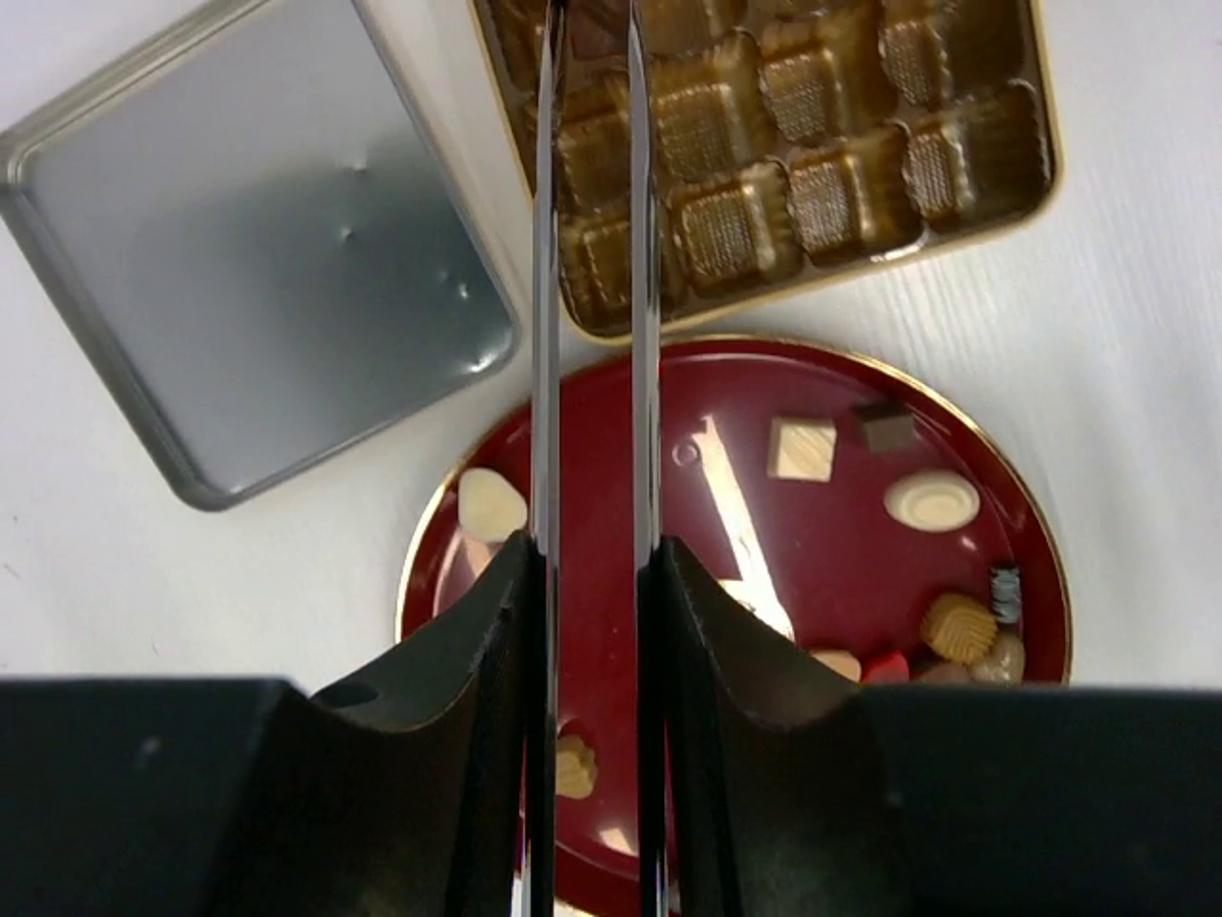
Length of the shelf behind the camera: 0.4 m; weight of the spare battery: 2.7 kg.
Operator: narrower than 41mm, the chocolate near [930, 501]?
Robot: yes
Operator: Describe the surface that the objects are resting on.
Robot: The objects are resting on a whitish, smooth-looking surface.
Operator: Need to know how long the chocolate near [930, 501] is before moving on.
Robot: I make the chocolate near [930, 501] about 39mm.
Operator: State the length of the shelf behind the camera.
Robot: 0.4 m
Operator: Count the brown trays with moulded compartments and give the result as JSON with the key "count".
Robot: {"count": 1}
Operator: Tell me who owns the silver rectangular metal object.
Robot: I can't tell who owns it from the photo.
